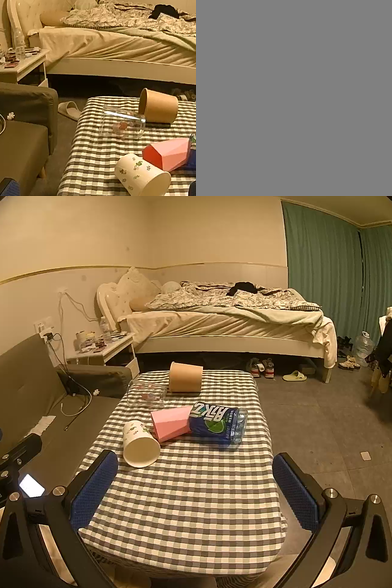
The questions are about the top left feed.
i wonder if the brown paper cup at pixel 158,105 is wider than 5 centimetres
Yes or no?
Yes.

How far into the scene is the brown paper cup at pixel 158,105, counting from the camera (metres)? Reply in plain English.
In camera coordinates, the brown paper cup at pixel 158,105 has a depth of 0.49 metres.

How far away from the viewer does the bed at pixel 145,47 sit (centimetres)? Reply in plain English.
The range from the camera to the bed at pixel 145,47 is 142 centimetres.

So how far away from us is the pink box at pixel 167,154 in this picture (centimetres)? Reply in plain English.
In camera coordinates, the pink box at pixel 167,154 has a depth of 35 centimetres.

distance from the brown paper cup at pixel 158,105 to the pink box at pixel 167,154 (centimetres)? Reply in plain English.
The vector from the brown paper cup at pixel 158,105 to the pink box at pixel 167,154 has a length of 17 centimetres.

